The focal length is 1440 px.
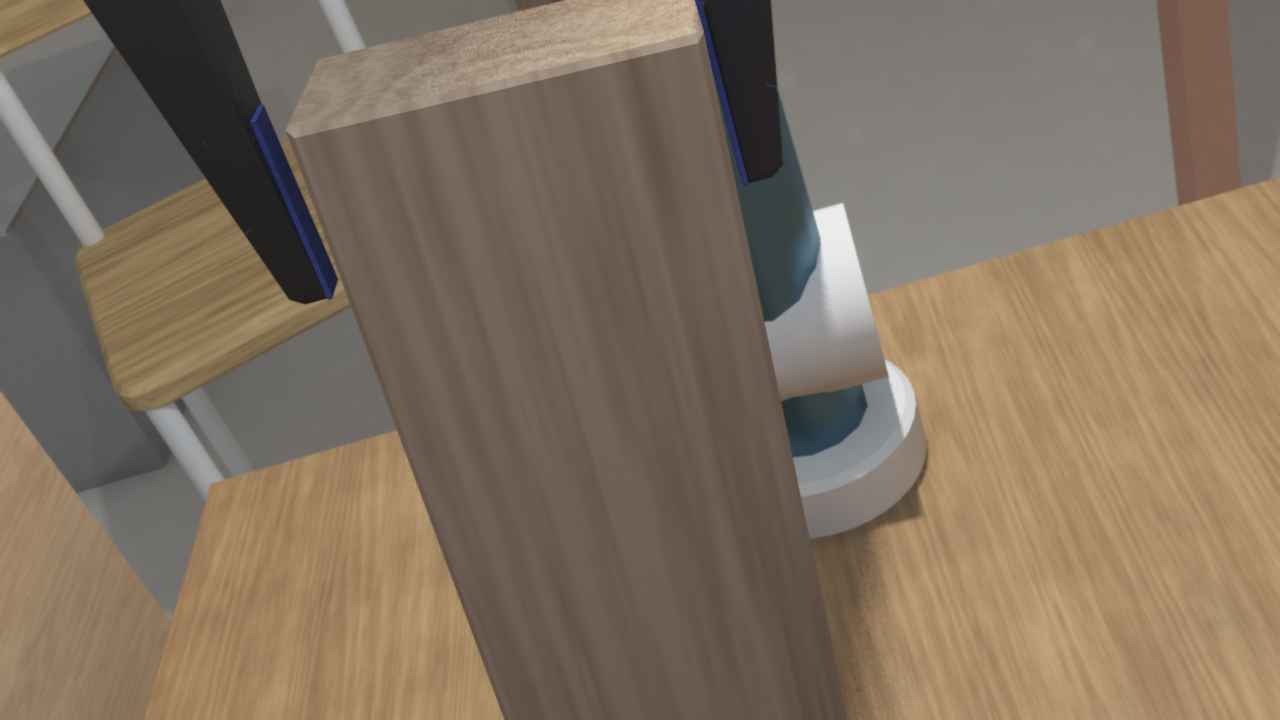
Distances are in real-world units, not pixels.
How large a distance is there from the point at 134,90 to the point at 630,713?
2.373m

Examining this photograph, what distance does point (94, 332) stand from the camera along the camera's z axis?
2.051m

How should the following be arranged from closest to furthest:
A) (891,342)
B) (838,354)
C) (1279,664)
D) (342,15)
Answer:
(1279,664)
(838,354)
(891,342)
(342,15)

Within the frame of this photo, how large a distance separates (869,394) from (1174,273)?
0.185 meters

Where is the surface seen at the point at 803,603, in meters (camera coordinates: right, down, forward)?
(0.026, 0.039, 0.231)

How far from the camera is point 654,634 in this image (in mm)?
233

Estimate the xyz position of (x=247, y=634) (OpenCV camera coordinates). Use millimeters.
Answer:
(-203, 142, 747)

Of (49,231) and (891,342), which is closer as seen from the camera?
(891,342)

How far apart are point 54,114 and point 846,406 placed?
1.877 meters

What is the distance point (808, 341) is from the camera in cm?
62.0

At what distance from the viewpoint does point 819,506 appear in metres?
0.657

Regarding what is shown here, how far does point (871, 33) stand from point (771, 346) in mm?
2031

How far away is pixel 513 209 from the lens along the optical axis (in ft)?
0.639

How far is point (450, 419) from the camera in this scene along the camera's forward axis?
0.211 metres

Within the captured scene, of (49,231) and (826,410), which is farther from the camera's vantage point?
(49,231)

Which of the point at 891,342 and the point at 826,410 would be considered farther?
the point at 891,342

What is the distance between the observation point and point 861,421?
67.5 centimetres

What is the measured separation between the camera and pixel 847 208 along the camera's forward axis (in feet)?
6.982

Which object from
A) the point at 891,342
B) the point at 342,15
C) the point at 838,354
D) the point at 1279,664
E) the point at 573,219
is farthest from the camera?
the point at 342,15

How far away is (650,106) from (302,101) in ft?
0.160

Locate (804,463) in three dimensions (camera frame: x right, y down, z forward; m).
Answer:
(0.076, 0.048, 0.665)

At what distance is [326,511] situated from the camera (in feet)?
2.653

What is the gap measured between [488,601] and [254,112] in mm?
83
